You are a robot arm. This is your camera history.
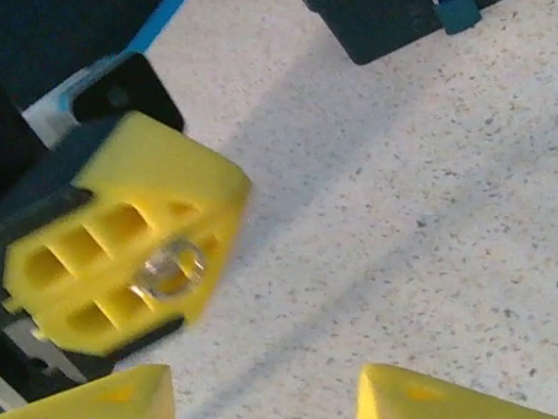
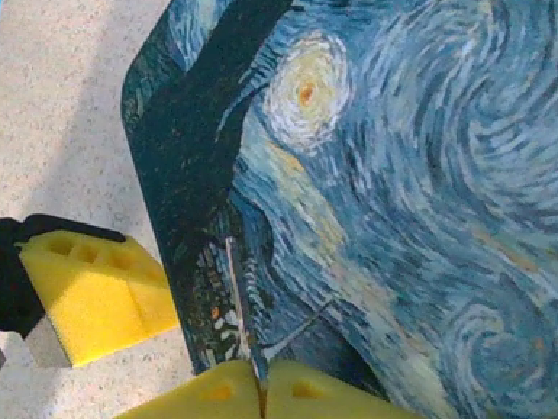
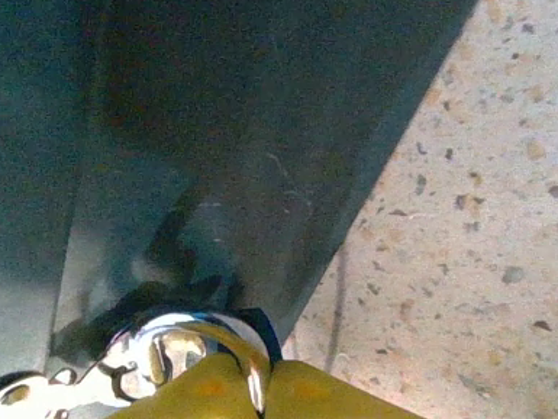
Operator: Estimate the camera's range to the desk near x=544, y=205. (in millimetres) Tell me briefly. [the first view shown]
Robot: Around 292 mm.
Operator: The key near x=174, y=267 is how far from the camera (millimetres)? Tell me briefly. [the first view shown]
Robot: Somewhere near 144 mm.
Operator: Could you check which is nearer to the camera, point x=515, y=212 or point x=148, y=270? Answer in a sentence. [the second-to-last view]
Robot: The closer one is point x=515, y=212.
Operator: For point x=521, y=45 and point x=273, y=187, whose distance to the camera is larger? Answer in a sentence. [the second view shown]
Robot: Point x=273, y=187 is the more distant one.
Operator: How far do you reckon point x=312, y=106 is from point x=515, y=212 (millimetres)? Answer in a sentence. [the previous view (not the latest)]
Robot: My estimate is 45 mm.
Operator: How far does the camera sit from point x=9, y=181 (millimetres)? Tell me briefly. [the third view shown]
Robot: 58 mm or so.
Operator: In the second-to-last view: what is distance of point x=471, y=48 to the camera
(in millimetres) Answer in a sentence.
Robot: The depth is 87 mm.
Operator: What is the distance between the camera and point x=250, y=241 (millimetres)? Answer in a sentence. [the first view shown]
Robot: It's roughly 402 mm from the lens.
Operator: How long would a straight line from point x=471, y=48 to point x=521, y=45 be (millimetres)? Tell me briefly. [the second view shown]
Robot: Roughly 8 mm.
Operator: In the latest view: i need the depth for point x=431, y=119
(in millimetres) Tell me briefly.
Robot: Maybe 94 mm.
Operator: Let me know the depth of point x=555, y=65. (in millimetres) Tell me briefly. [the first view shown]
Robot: 328 mm.
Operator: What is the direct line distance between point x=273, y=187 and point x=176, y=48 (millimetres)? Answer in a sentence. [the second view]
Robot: They're about 58 mm apart.
